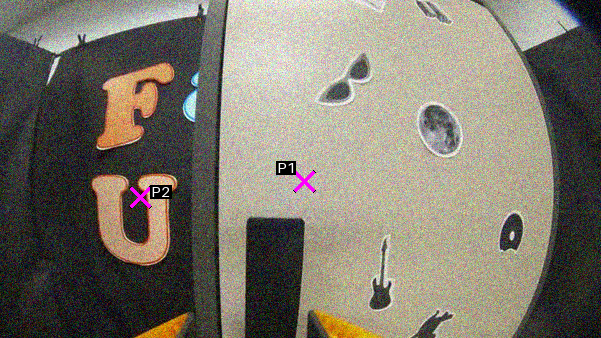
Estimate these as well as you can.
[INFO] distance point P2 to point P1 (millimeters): 669
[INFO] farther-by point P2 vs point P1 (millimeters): 490
